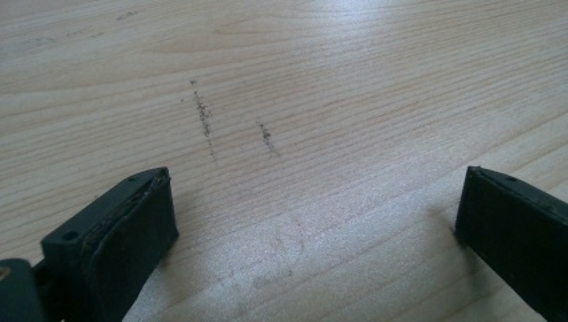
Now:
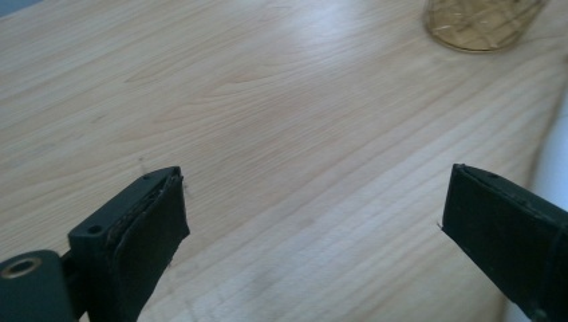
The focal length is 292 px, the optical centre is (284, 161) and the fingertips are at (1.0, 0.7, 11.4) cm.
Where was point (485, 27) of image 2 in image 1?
out of view
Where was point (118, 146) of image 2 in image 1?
[157, 59]
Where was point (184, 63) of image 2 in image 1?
out of view
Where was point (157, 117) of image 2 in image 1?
[220, 27]
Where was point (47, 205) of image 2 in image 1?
[34, 129]
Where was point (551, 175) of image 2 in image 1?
out of view
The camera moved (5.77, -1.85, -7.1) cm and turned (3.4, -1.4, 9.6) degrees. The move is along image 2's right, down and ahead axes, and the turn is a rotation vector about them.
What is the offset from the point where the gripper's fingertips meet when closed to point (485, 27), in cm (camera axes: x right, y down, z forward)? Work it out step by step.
Match in image 1: out of view, so can't triangulate
Depth ≈ 19.2 cm
Right of the camera ≈ 13.4 cm
Down from the camera ≈ -8.9 cm
Offset = (right, down, depth) − fingertips = (13.4, -8.9, 19.2) − (1.0, 0.7, 11.4) = (12.4, -9.6, 7.8) cm
Would the fingertips close on that exact spot? no
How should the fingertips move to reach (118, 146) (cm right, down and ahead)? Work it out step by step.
Match in image 1: (157, 59)
Lens distortion: small
Without the rotation = (157, 59) rotated by (-3.4, 1.4, -9.6) degrees = (154, 100)
Disparity in y = 100 − 146 = -46 px
Pixels from centre = 100 − 161 = -61 px
Depth = (focal length × move down − pixels from centre × move ahead) / disparity = (292 × (-1.85) − (-61) × (-7.1)) / (-46) = (-540.2 − 433.1) / (-46) = -973.3 / (-46) = 21.2 cm
Right of the camera = (x − centre x) × depth / focal length = (118 − 284) × 21.2 / 292 = -12.1 cm
Down from the camera = (y − centre y) × depth / focal length = (146 − 161) × 21.2 / 292 = -1.1 cm
Offset = (right, down, depth) − fingertips = (-12.1, -1.1, 21.2) − (1.0, 0.7, 11.4) = (-13.1, -1.8, 9.8) cm
Would the fingertips close on that exact spot? no
